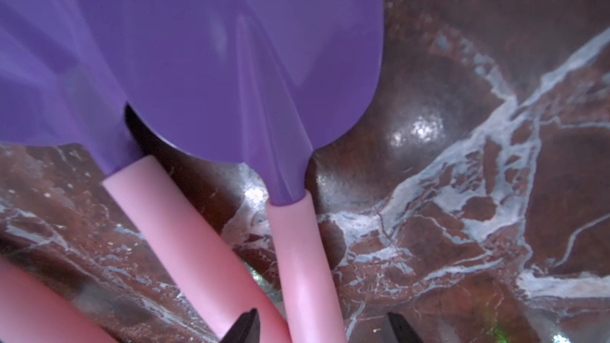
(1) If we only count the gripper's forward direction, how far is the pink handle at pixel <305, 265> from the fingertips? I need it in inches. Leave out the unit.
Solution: 0.3
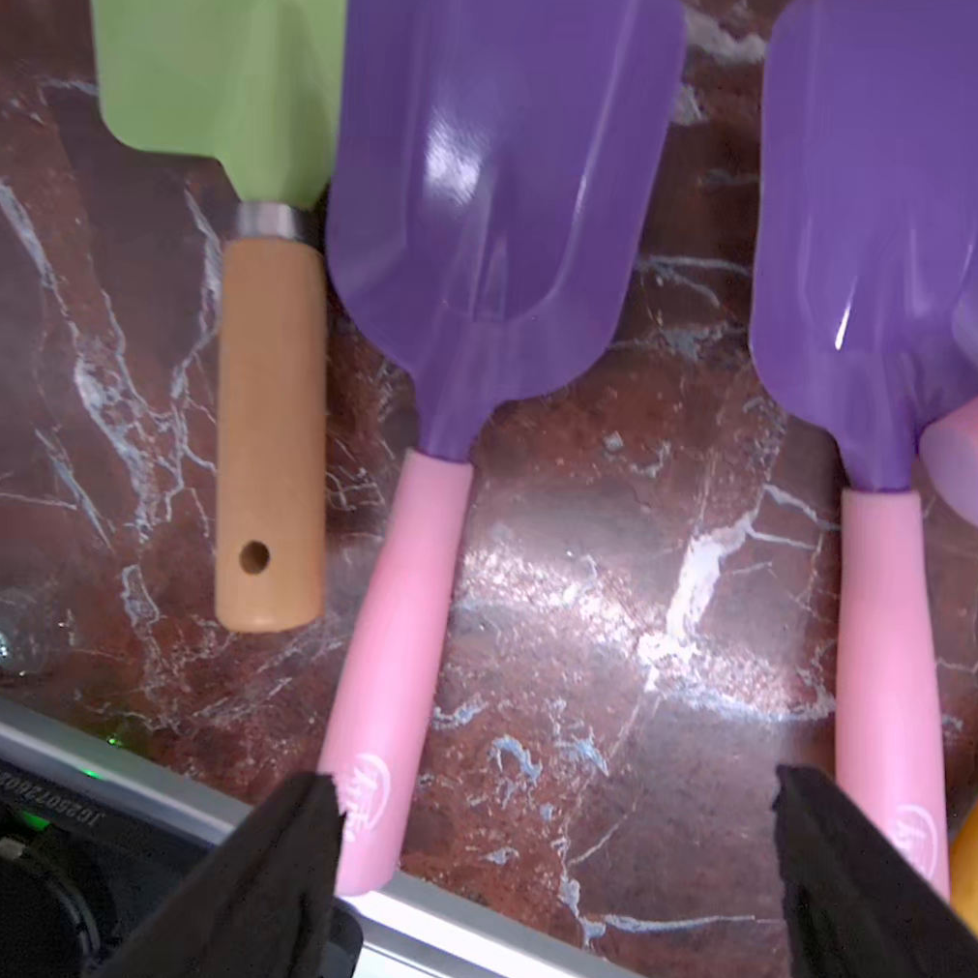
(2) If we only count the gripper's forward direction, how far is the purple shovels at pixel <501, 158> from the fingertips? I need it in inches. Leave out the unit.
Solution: 3.6
